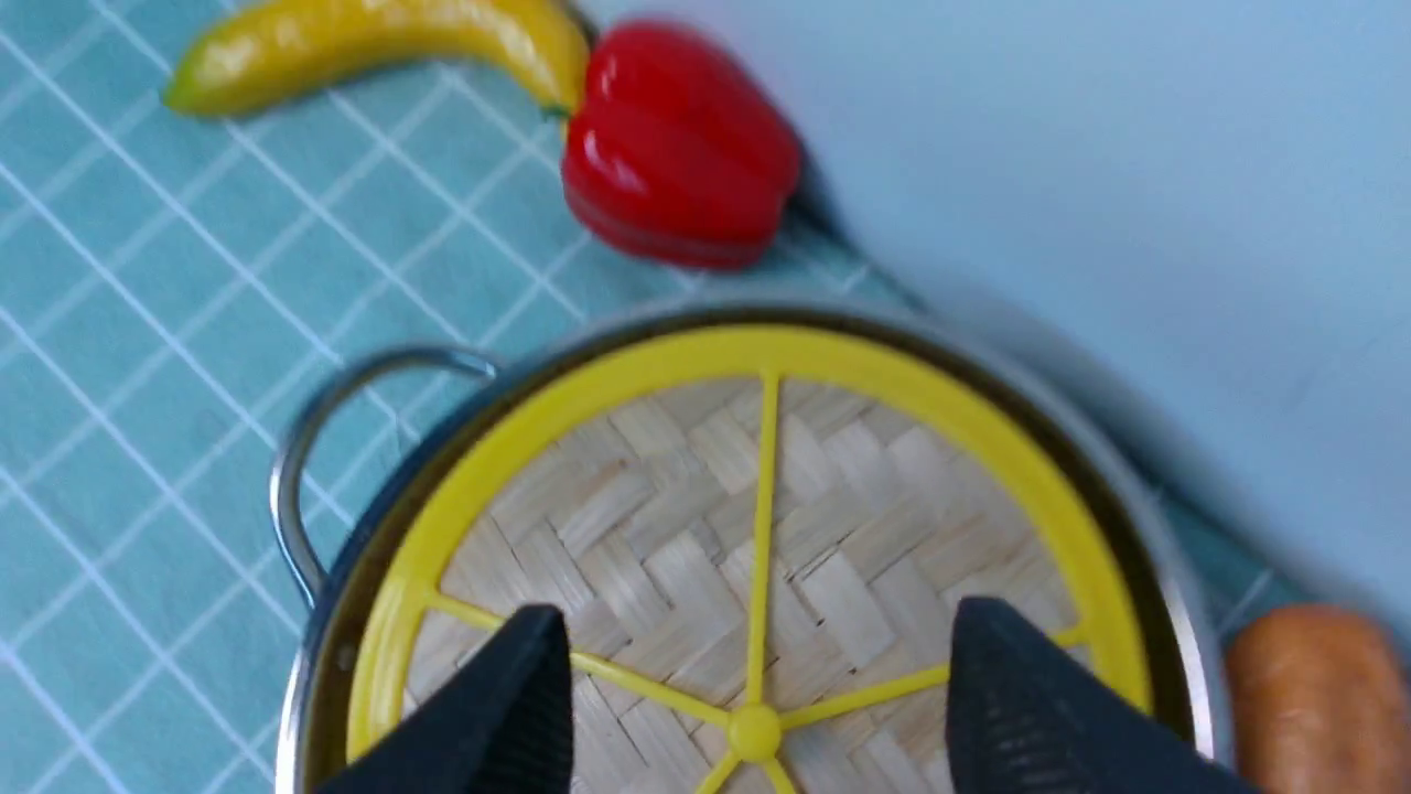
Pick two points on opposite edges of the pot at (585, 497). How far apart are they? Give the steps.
Actual size ≈ 11.6 cm
Edges: (746, 301), (752, 703)
Size in the image = √((752 - 746)² + (703 - 301)²) = 402 px
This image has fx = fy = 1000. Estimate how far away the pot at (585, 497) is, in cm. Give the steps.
Distance = focal length × actual size / size in the image = 1000 × 11.6 / 402 = 28.9 cm
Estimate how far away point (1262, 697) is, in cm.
30.7
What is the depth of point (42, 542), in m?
0.394
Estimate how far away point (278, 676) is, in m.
0.371
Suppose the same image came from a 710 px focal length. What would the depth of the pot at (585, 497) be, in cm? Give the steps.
Distance = focal length × actual size / size in the image = 710 × 11.6 / 402 = 20.5 cm
